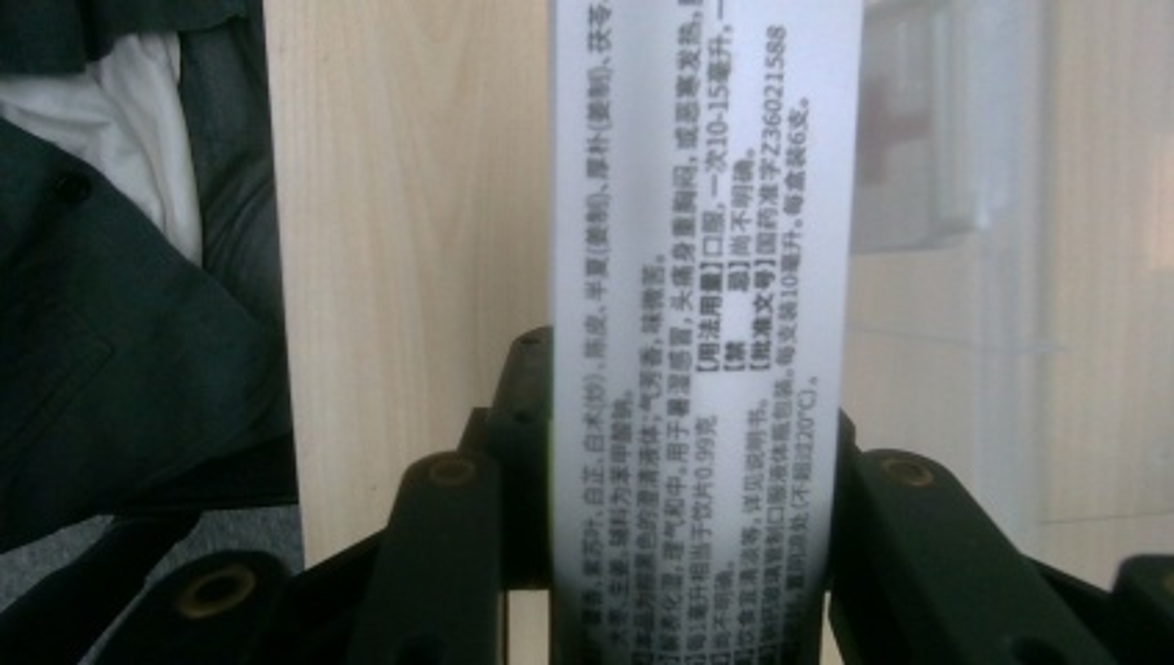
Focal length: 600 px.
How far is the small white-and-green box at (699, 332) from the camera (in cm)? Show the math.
Actual size ≈ 3.1 cm
Edge pixels: (555, 331), (843, 333)
Size in pixels = √((843 − 555)² + (333 − 331)²) = 288 px
Distance = focal length × actual size / size in pixels = 600 × 3.1 / 288 = 6.5 cm
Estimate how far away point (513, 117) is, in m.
0.23
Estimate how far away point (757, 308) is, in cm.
6.2
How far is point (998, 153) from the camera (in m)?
0.24
